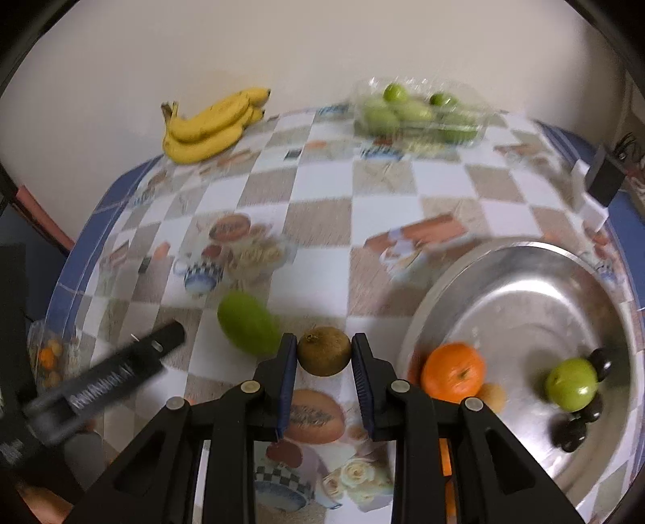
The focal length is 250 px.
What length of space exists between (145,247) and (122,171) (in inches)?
18.82

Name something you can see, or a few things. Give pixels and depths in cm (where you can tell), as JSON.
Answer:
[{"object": "silver bowl", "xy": [524, 290], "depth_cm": 15.1}, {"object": "green mango", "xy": [247, 329], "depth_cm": 16.0}, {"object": "checkered table", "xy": [323, 209], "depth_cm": 23.6}, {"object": "green apple", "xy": [571, 383]}, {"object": "small brown fruit", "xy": [323, 351], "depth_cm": 11.2}]

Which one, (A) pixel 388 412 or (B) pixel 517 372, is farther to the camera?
(B) pixel 517 372

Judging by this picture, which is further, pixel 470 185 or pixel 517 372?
pixel 470 185

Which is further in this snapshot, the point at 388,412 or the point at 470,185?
the point at 470,185

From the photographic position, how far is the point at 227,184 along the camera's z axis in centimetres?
29.6

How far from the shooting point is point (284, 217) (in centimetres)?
24.2

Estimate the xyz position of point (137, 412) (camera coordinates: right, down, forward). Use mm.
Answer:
(-186, 136, 169)

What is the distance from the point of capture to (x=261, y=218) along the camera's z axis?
0.249 m

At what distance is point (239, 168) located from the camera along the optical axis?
31.2 cm

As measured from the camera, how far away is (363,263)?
0.199m

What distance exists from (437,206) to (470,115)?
0.466 ft

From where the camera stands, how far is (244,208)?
26.3 centimetres

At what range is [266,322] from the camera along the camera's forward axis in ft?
0.546

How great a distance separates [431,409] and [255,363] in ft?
0.479

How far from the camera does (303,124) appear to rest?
1.130ft

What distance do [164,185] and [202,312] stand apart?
0.302 metres

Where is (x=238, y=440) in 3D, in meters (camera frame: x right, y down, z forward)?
(-0.021, 0.042, 0.051)
